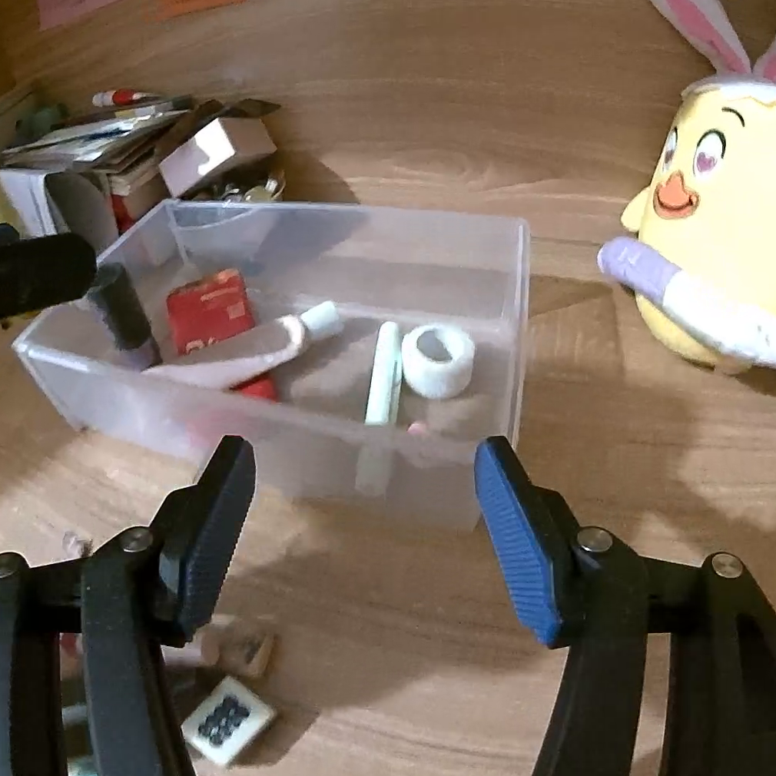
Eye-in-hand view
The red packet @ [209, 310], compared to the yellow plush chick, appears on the left side in the image.
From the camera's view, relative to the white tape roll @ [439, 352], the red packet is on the left.
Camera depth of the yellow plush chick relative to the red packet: closer.
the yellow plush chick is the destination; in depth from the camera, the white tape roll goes closer
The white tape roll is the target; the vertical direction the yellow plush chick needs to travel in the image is down.
